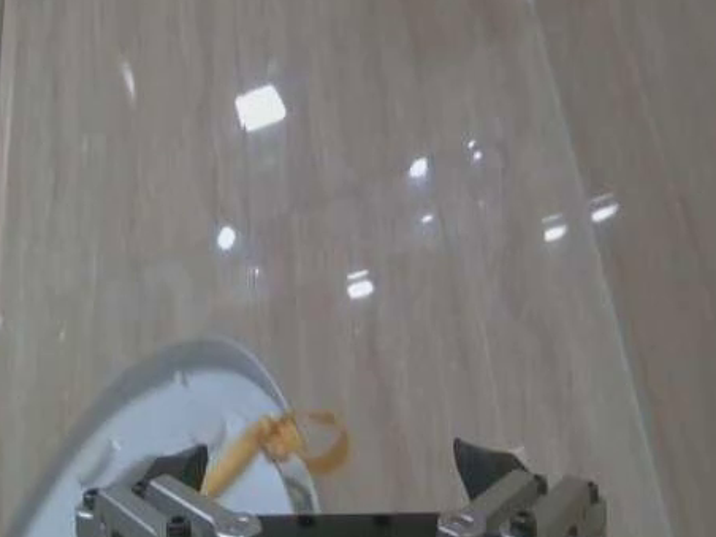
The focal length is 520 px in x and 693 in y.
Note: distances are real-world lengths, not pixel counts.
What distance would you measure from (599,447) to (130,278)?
2.497 ft

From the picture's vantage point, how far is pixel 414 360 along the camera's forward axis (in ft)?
2.43

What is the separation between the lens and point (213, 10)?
0.99 meters

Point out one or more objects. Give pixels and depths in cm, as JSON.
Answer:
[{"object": "tag", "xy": [278, 445], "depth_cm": 43.4}]

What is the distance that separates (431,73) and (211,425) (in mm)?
568

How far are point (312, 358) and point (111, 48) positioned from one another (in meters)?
0.67

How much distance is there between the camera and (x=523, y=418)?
68.4 cm

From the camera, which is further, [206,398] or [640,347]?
[640,347]

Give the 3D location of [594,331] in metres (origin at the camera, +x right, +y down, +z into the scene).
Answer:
(0.301, 0.062, 0.683)

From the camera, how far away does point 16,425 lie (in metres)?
0.86

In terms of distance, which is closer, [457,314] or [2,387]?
[457,314]

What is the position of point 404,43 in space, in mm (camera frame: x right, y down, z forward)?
(74, -278, 874)

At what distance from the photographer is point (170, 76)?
97.4 cm

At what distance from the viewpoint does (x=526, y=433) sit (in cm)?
67.9

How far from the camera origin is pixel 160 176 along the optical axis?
929 millimetres

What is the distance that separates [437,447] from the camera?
70.4 cm

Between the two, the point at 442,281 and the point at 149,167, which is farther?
the point at 149,167

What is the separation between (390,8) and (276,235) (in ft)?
1.15
